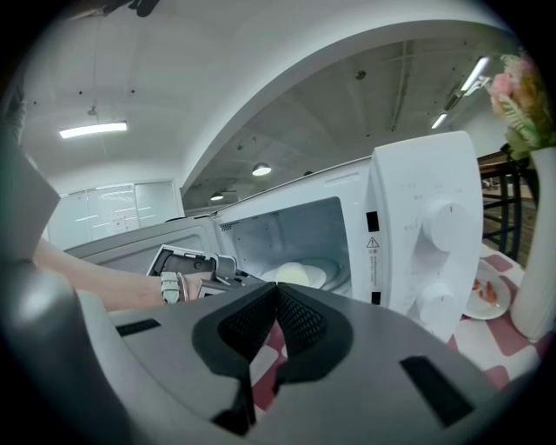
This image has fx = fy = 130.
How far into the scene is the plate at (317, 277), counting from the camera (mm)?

around 282 mm

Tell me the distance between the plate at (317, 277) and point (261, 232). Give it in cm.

around 25.1 cm

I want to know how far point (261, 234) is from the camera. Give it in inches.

around 18.0 in

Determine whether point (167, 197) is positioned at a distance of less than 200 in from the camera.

yes

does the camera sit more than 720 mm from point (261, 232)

no

